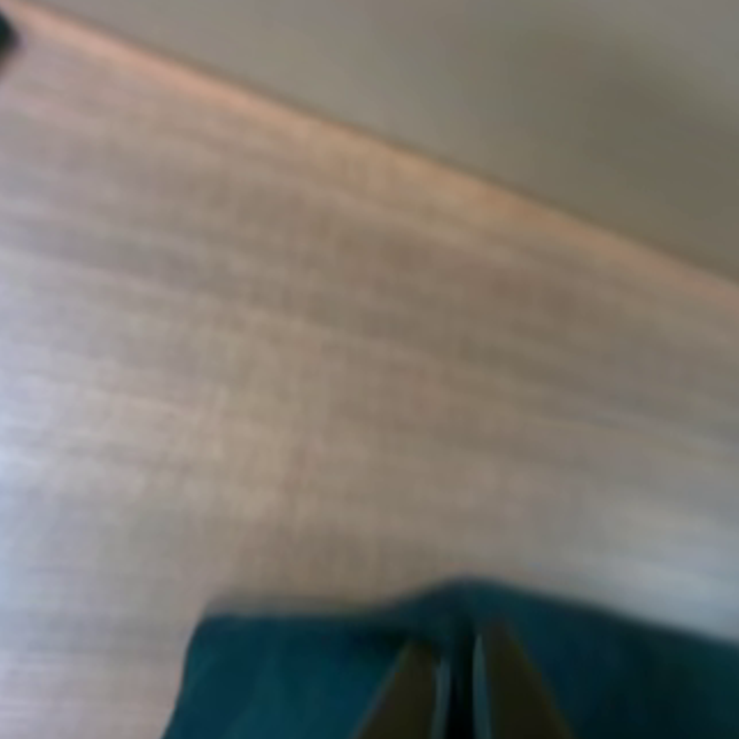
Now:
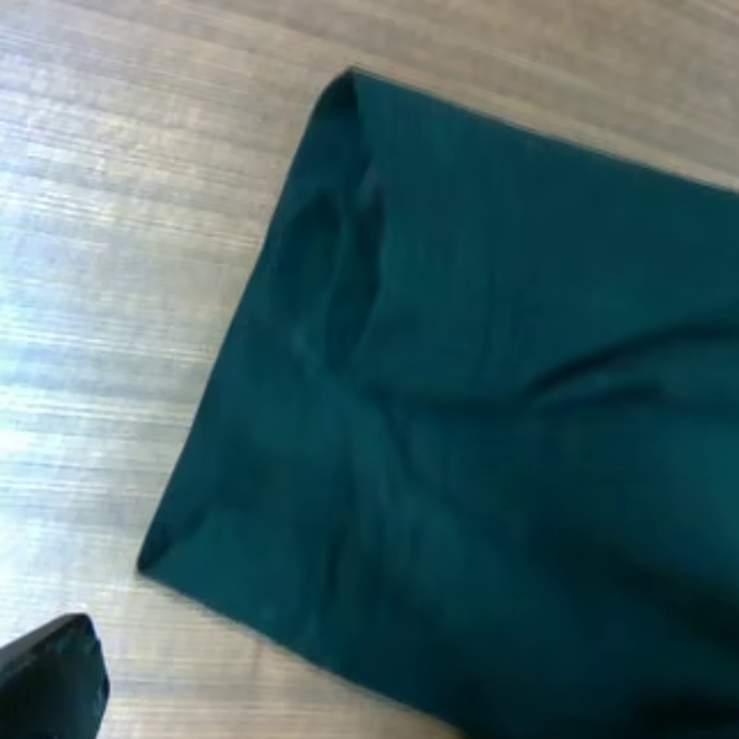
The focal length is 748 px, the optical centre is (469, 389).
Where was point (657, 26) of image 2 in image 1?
[616, 307]
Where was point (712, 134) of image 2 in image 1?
[668, 395]
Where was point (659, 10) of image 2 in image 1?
[618, 293]
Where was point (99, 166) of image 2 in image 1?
[135, 445]
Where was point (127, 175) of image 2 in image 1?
[159, 452]
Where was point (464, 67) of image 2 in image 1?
[454, 348]
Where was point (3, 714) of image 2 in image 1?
on the gripper
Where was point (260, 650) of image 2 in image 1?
out of view
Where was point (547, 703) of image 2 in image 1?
out of view
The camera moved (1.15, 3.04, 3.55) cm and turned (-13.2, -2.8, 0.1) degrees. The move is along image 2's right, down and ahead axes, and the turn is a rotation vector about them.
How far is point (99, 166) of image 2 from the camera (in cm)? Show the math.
In image 1: (135, 445)
Lens distortion: small
Without the rotation = (135, 445) rotated by (13.2, 2.8, -0.1) degrees = (175, 273)
Shift in y = 273 − 166 = 107 px
Pixels from centre = 273 − 389 = -116 px
Depth = (focal length × move down − pixels from centre × move ahead) / shift = (748 × 3.04 − (-116) × 3.55) / 107 = (2273.92 − (-411.8)) / 107 = 2685.72 / 107 = 25.1 cm
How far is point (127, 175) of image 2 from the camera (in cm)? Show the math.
In image 1: (159, 452)
Lens distortion: small
Without the rotation = (159, 452) rotated by (13.2, 2.8, -0.1) degrees = (199, 280)
Shift in y = 280 − 175 = 105 px
Pixels from centre = 280 − 389 = -109 px
Depth = (focal length × move down − pixels from centre × move ahead) / shift = (748 × 3.04 − (-109) × 3.55) / 105 = (2273.92 − (-386.95)) / 105 = 2660.87 / 105 = 25.3 cm
